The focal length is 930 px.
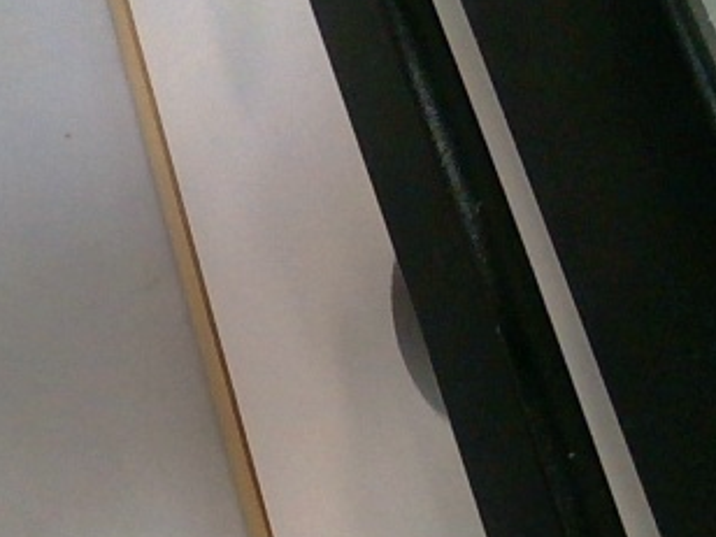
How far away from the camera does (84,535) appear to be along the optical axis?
219mm

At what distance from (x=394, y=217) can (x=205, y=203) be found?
0.469ft

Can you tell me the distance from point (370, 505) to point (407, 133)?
10.2cm

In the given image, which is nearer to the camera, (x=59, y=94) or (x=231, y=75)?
(x=231, y=75)

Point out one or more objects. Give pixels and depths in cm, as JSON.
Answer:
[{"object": "handle", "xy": [480, 366], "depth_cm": 9.3}]

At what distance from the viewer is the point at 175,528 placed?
0.230 m

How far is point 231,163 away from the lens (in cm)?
21.9

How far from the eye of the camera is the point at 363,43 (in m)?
0.103

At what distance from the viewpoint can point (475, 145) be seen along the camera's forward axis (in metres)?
0.098

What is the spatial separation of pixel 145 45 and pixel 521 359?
0.202 meters

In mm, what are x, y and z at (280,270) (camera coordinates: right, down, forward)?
(-17, 1, 203)

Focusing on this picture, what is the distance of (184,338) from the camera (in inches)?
9.94

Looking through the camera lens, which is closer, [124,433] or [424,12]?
[424,12]

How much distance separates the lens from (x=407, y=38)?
0.325 ft

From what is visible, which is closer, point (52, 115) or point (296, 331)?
point (296, 331)

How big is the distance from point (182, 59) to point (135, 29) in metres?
0.038

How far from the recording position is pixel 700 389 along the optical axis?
10.4cm

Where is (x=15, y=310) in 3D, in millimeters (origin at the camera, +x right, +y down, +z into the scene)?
(-90, 11, 234)
